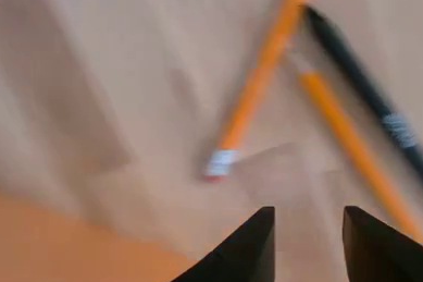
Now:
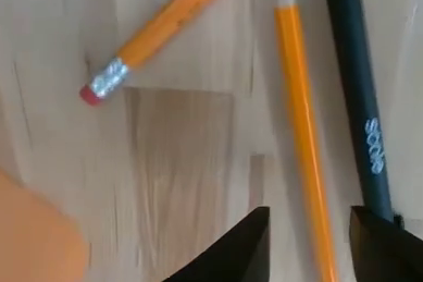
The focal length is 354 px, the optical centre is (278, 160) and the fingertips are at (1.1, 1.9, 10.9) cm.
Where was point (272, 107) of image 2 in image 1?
[324, 138]
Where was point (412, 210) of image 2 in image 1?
out of view
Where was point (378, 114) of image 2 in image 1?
[397, 111]
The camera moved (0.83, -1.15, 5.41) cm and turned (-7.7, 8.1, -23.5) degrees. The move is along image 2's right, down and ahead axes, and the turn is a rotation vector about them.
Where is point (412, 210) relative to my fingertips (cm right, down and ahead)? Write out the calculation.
Match in image 1: out of view, so can't triangulate
Estimated depth ≈ 12.9 cm
Right of the camera = (x - centre x) · depth / focal length = (412 - 278) · 12.9 / 354 = 4.9 cm
Down from the camera = (y - centre y) · depth / focal length = (210 - 160) · 12.9 / 354 = 1.8 cm
From the fingertips = (right, down, depth) - fingertips = (4.9, 1.8, 12.9) - (1.1, 1.9, 10.9) = (3.8, -0.1, 2.0) cm
Is that point where the fingertips would close? no
